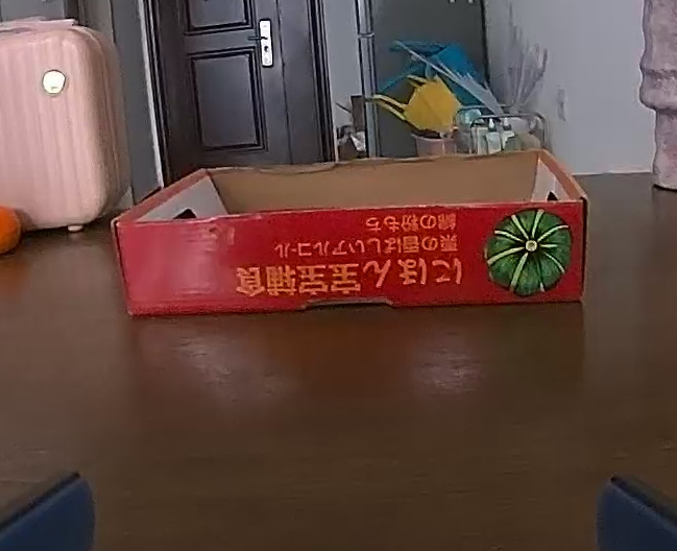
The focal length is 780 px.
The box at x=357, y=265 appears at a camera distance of 20.3in.
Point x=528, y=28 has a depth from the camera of 98.1in.
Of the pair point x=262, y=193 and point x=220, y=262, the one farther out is point x=262, y=193.
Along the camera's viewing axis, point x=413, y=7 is 128.1in out.
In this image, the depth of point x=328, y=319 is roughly 20.2in.
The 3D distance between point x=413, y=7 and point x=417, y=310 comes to 118.1in.
